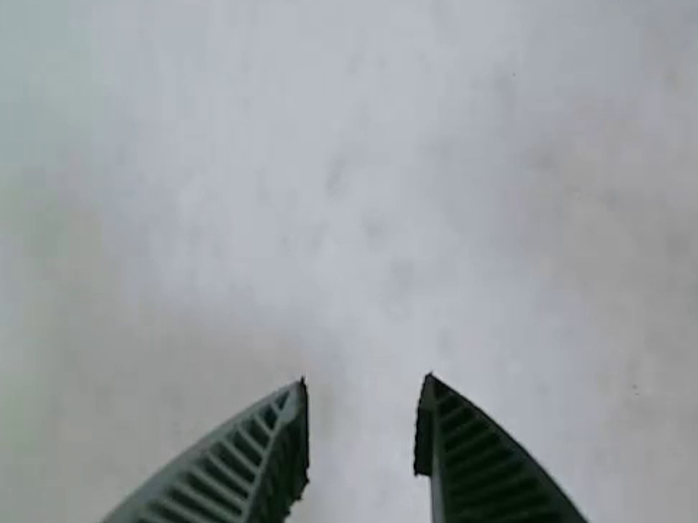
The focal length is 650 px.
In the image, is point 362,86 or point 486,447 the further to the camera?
point 362,86

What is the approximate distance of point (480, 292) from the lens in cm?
15.7

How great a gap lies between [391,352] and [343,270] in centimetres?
2.3

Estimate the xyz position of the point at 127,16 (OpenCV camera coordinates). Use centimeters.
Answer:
(-6.0, -6.7, 17.8)

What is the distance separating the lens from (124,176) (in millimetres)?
171

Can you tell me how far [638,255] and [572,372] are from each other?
0.03m

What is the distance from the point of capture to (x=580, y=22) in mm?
164

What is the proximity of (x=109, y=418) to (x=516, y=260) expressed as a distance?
0.353 feet

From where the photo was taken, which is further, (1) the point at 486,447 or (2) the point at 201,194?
(2) the point at 201,194

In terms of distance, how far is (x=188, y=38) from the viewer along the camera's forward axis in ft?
0.57

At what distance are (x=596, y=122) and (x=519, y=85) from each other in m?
0.02

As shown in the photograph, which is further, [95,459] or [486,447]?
[95,459]

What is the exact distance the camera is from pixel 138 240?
168mm

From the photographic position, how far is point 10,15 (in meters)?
0.18

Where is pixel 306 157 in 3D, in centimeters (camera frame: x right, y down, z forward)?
(-1.1, -2.7, 16.7)

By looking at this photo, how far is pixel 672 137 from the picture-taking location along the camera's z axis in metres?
0.16

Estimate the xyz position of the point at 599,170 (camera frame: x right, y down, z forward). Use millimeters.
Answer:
(59, -22, 158)

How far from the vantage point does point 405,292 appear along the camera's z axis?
159mm

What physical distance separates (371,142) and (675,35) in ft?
0.25

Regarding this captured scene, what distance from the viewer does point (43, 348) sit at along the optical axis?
16.7 cm

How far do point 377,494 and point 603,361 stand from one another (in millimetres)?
61
